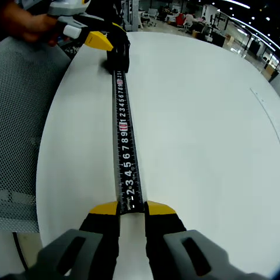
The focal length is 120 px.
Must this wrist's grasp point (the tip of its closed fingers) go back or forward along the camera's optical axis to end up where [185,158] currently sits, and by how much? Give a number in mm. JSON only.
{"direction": "forward", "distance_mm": 32}

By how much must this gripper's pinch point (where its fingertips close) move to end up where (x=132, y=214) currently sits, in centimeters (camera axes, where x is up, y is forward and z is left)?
(-1.6, -0.5, 0.5)

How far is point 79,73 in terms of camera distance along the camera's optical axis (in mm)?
240

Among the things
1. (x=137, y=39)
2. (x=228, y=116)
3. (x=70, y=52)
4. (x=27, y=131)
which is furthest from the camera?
(x=70, y=52)

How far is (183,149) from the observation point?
16.0 cm

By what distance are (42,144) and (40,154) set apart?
0.060ft

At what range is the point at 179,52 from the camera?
318mm

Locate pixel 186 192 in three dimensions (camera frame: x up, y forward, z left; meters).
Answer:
(-0.064, 0.134, -0.059)

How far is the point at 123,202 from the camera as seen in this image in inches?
4.38

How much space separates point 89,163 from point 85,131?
5.0 centimetres

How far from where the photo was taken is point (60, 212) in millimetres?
112

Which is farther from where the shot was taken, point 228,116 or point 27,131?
point 228,116

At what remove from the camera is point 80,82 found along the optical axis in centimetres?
22.1

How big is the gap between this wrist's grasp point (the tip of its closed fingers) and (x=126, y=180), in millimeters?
26

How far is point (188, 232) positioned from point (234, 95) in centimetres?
33.6

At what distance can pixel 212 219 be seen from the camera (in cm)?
11.7

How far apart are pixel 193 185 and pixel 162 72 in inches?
9.13

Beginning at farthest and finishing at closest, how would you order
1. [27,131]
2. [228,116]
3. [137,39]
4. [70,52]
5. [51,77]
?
[70,52] > [137,39] > [51,77] > [228,116] > [27,131]

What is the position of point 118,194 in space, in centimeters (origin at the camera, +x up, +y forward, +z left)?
(-5.8, 12.0, 2.2)

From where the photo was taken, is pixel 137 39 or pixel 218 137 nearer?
pixel 218 137

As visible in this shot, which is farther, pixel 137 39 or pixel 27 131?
pixel 137 39

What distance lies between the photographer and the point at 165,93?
0.688ft

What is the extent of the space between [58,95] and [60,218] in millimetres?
224

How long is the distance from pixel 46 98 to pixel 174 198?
30.9 centimetres

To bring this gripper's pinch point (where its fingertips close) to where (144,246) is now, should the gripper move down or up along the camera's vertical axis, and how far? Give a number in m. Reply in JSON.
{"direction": "down", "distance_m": 0.056}

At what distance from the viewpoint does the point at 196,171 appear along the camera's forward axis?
0.482ft

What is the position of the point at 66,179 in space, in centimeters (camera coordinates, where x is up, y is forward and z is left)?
(-5.1, 13.3, 9.5)
